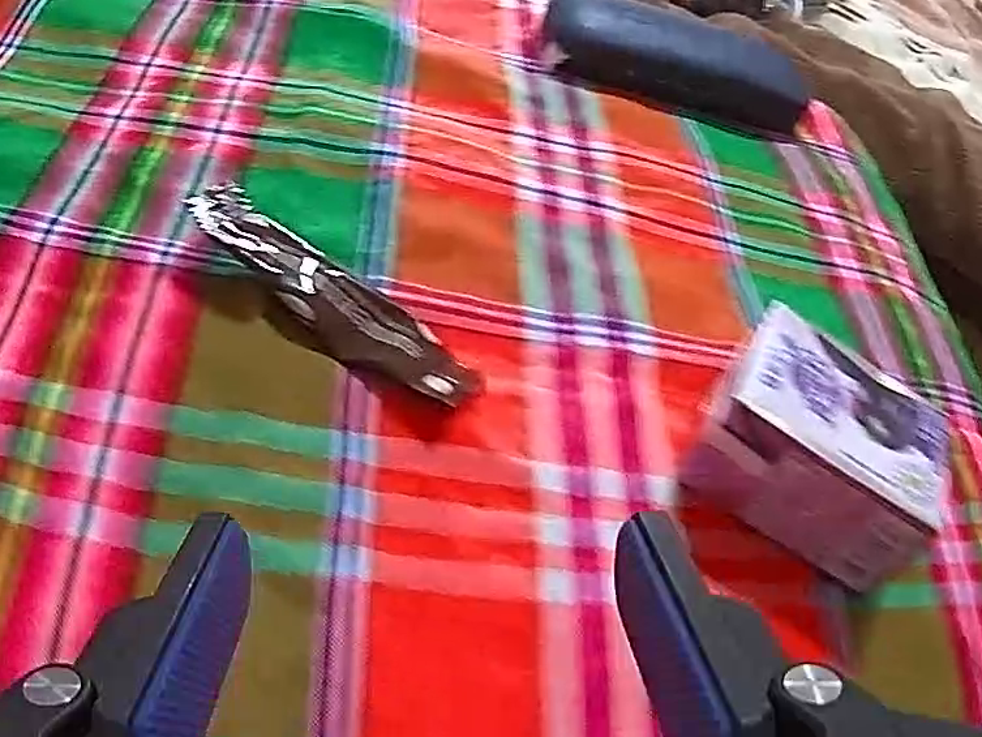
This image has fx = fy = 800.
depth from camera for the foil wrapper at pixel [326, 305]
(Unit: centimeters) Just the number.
21.3
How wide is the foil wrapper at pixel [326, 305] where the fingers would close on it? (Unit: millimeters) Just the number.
24
